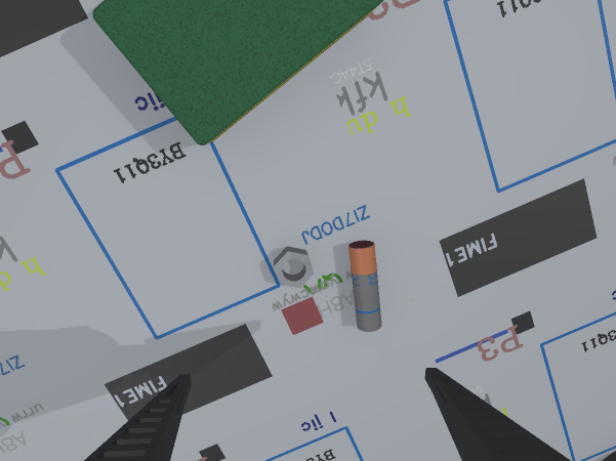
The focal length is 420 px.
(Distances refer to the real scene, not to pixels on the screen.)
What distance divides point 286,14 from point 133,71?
3.19 inches

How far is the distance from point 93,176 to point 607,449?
14.76 inches

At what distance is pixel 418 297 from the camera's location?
0.25m

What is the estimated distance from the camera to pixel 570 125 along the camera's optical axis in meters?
0.23

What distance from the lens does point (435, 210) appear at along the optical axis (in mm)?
238

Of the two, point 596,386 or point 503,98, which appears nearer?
point 503,98

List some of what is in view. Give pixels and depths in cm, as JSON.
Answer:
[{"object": "sponge", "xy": [226, 44], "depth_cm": 17.6}, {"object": "nut", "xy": [298, 277], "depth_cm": 23.3}, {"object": "battery", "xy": [365, 285], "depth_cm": 22.9}]

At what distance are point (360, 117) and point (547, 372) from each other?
205 millimetres

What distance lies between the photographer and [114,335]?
0.24 m

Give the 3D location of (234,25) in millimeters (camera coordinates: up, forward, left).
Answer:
(84, 174, 30)

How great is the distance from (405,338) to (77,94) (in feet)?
0.73

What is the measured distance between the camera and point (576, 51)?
0.736 feet

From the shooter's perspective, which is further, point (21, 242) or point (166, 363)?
point (166, 363)

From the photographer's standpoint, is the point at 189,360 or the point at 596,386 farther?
the point at 596,386

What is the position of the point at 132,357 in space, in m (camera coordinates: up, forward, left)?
(-0.073, 0.241, 0.100)

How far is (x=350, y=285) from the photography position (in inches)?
9.60

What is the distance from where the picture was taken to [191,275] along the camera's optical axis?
232 mm

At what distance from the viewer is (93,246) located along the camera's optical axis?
0.22m
